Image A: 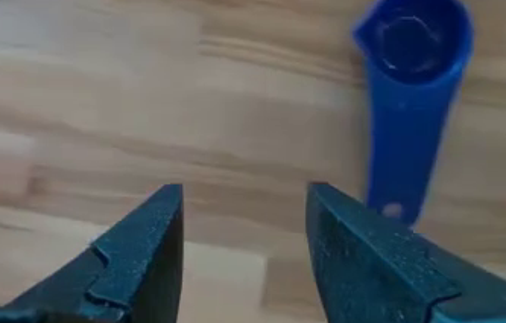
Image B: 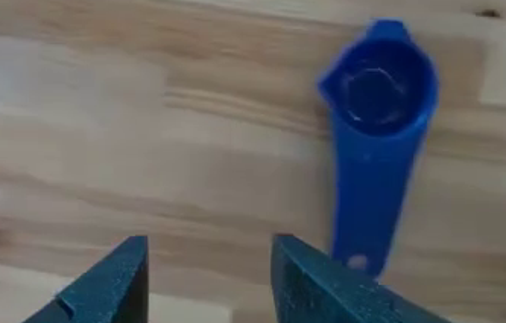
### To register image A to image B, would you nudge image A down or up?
Down.

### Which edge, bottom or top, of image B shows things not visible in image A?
Top.

